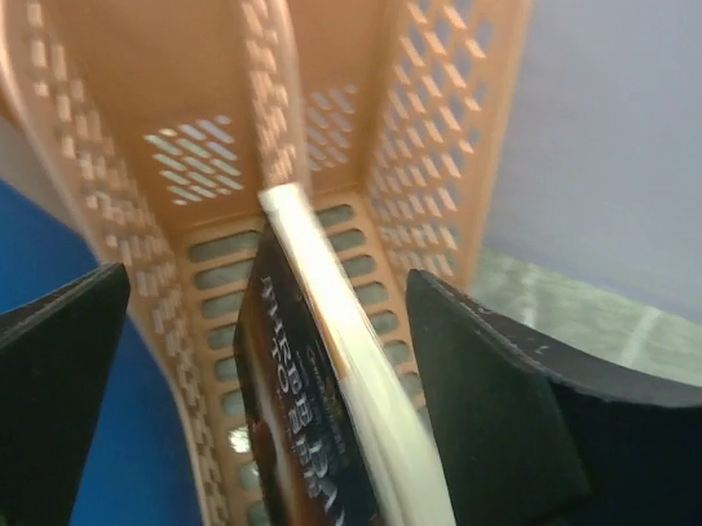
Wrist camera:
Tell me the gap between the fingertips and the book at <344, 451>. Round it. 6cm.
